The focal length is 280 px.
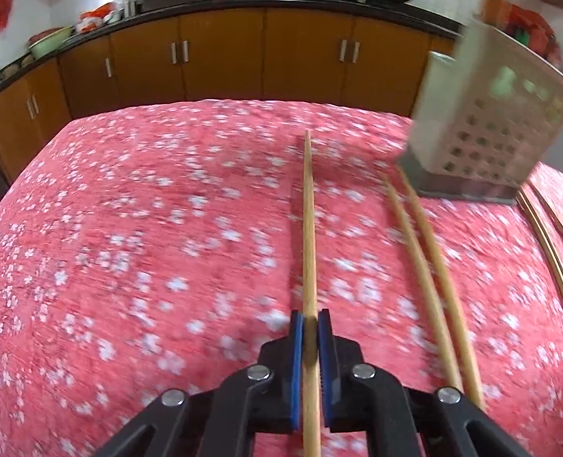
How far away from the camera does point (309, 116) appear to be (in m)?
0.277

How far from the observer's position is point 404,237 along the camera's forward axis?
0.166 meters

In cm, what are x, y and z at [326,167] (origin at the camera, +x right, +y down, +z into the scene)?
(3.5, -4.9, 21.5)

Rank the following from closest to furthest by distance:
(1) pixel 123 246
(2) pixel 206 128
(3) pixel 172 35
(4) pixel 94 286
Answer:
(4) pixel 94 286, (1) pixel 123 246, (2) pixel 206 128, (3) pixel 172 35

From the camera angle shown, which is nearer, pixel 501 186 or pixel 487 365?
pixel 487 365

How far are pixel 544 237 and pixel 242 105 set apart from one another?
0.344 metres

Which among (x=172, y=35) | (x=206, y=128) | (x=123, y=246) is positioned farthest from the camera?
(x=172, y=35)

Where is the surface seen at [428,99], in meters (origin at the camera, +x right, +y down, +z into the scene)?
(0.106, -0.100, 0.169)

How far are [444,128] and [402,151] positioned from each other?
0.285ft

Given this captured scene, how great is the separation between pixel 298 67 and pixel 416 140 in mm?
1133

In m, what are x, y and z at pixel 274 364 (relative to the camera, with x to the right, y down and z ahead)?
(-0.003, 0.043, 0.081)

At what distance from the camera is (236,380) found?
0.071 m

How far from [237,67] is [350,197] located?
1191 mm

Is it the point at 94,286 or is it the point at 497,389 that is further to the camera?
the point at 94,286

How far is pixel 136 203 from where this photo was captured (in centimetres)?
18.3

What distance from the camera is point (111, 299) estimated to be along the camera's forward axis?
0.131 m

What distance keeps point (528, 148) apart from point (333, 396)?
237 millimetres

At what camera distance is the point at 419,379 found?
0.106m

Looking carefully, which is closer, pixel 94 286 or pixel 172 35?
pixel 94 286

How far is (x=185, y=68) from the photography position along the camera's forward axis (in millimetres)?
1089

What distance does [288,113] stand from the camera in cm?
27.9

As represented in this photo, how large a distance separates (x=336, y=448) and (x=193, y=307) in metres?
0.095

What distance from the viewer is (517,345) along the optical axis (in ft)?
0.364
